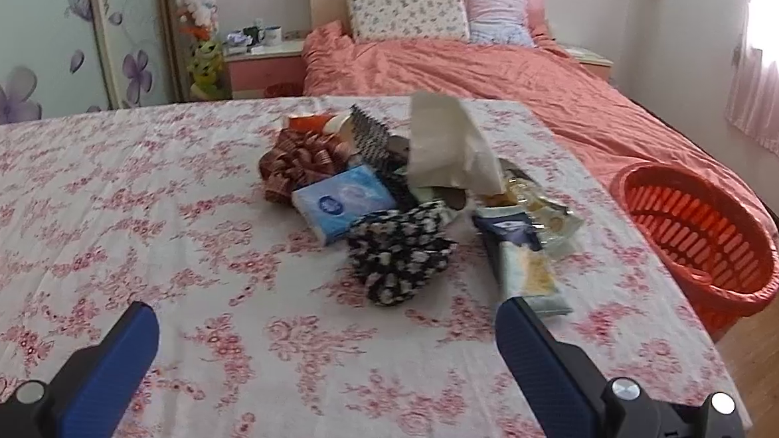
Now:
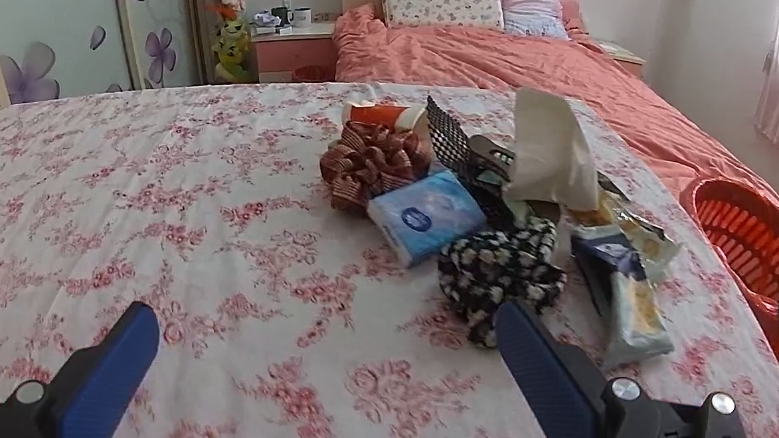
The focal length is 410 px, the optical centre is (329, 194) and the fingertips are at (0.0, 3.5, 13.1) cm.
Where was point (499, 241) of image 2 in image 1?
[388, 216]
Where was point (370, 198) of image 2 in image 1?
[294, 190]
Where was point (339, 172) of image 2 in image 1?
[272, 171]
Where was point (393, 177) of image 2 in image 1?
[314, 173]
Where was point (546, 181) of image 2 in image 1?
[443, 169]
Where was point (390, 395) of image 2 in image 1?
[300, 341]
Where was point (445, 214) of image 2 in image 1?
[357, 201]
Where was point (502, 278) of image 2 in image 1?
[393, 246]
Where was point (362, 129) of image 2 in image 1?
[295, 135]
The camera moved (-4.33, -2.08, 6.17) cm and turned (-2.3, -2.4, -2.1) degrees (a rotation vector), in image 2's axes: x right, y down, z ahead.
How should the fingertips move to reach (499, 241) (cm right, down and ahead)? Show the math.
In image 1: (388, 216)
Lens distortion: too large to triangulate
Estimated depth ≈ 21.6 cm
Right of the camera ≈ 9.6 cm
Down from the camera ≈ 2.6 cm
From the fingertips = (right, down, depth) - fingertips = (9.6, 2.6, 21.6) - (0.0, 3.5, 13.1) = (9.6, -0.9, 8.5) cm
Between the fingers? no
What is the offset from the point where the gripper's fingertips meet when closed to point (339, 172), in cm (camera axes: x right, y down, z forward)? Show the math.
In image 1: (272, 171)
Lens distortion: small
With the camera's turn undone = (272, 171) rotated by (2.3, 2.4, 2.1) degrees = (290, 153)
Disparity in x = 290 - 339 = -49 px
Pixels from centre = 290 - 329 = -39 px
Depth = (focal length · move right - pixels from centre · move ahead) / disparity = (410 · (-4.33) - (-39) · 6.17) / (-49) = (-1775.3 - (-240.63)) / (-49) = -1534.67 / (-49) = 31.3 cm
Right of the camera = (x - centre x) · depth / focal length = (339 - 329) · 31.3 / 410 = 0.8 cm
Down from the camera = (y - centre y) · depth / focal length = (172 - 194) · 31.3 / 410 = -1.7 cm
From the fingertips = (right, down, depth) - fingertips = (0.8, -1.7, 31.3) - (0.0, 3.5, 13.1) = (0.8, -5.2, 18.2) cm
Between the fingers? no
